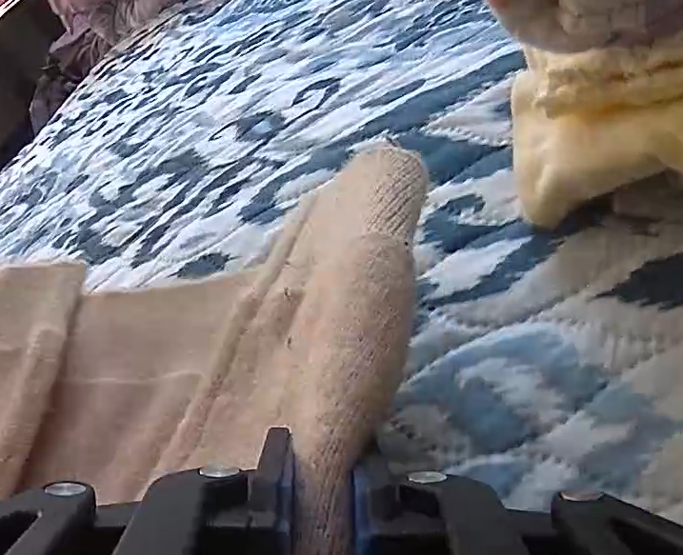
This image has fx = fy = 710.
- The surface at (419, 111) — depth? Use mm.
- Approximately 321 mm.
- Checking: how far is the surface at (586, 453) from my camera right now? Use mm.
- The surface at (586, 453) sits about 168 mm away.
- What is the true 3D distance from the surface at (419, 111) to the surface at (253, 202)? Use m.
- It's about 0.094 m.
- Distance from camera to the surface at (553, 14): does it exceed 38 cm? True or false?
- False.
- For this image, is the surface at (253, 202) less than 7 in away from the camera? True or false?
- False.
